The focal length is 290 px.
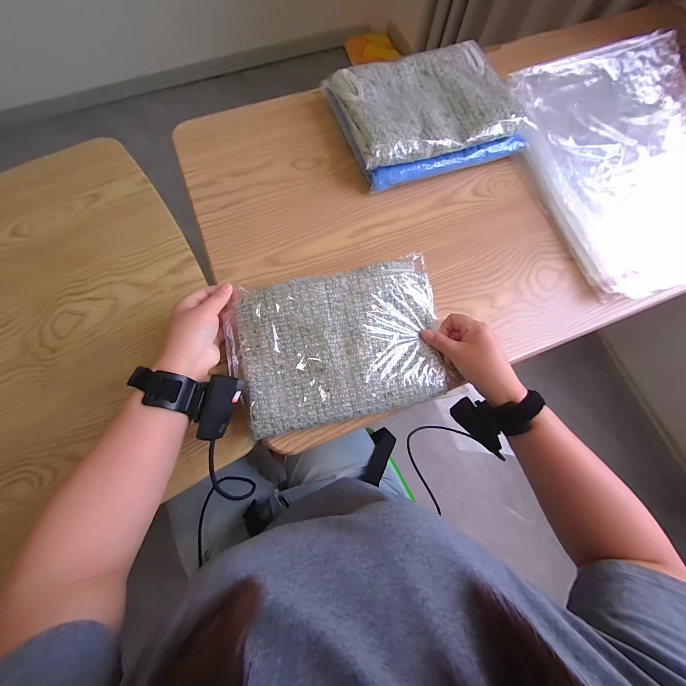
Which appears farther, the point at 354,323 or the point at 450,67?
the point at 450,67

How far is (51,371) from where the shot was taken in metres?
0.39

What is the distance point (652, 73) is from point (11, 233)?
1084 mm

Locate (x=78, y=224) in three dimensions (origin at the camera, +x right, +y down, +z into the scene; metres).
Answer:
(-0.428, -0.191, 0.471)

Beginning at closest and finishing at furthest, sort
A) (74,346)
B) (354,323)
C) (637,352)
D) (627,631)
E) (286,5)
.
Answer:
(627,631)
(354,323)
(74,346)
(637,352)
(286,5)

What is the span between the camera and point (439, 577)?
0.21 m

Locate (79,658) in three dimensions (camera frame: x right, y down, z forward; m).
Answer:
(-0.168, 0.201, 0.185)

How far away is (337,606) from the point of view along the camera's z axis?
199 mm

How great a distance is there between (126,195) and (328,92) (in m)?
0.38

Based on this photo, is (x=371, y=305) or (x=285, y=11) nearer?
(x=371, y=305)

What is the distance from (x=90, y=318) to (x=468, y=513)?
48.10 inches

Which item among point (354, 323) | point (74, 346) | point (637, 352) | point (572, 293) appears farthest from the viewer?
point (637, 352)

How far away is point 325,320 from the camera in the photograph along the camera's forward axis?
0.36 m

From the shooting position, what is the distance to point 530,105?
1.614ft

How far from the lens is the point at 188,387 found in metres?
0.31

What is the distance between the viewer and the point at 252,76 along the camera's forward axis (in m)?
1.77

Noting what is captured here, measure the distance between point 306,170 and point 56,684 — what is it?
0.60m

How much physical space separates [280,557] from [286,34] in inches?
93.45

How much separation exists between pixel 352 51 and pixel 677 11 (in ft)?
5.09

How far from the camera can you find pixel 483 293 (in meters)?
0.44

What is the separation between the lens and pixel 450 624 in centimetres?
17.9

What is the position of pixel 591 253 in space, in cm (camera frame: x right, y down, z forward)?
(37.7, -13.6, 44.2)

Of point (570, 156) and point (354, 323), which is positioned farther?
point (570, 156)
